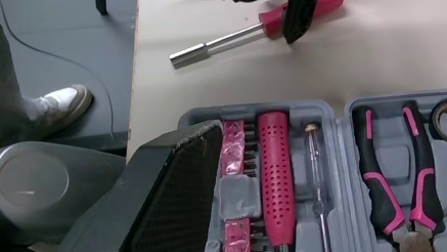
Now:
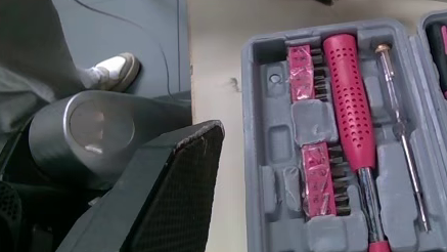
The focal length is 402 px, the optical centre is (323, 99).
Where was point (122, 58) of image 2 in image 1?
[73, 90]
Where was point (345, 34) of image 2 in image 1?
[278, 112]
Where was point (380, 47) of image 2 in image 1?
[308, 127]
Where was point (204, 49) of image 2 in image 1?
[142, 116]
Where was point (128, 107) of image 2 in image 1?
[64, 159]
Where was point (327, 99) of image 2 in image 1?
[255, 175]
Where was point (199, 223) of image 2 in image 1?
on the gripper
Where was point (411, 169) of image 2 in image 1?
[326, 247]
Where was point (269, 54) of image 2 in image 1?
hidden
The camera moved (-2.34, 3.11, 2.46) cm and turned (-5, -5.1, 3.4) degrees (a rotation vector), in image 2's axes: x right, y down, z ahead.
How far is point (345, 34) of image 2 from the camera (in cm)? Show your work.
In image 1: (278, 112)
Lens distortion: small
Corrected for the turn = (278, 112) rotated by (5, 5.1, -3.4) degrees = (314, 78)
Parallax in y = 78 − 34 = 44 px
Pixels from centre = 78 − 99 = -21 px
Depth = (focal length × move down − pixels from centre × move ahead) ÷ parallax = (402 × 3.11 − (-21) × 2.46) ÷ 44 = (1250.22 − (-51.66)) ÷ 44 = 1301.88 ÷ 44 = 29.6 cm
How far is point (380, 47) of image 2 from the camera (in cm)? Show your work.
In image 1: (308, 127)
Lens distortion: small
Corrected for the turn = (308, 127) rotated by (5, 5.1, -3.4) degrees = (344, 92)
Parallax in y = 92 − 47 = 45 px
Pixels from centre = 92 − 99 = -7 px
Depth = (focal length × move down − pixels from centre × move ahead) ÷ parallax = (402 × 3.11 − (-7) × 2.46) ÷ 45 = (1250.22 − (-17.22)) ÷ 45 = 1267.44 ÷ 45 = 28.2 cm
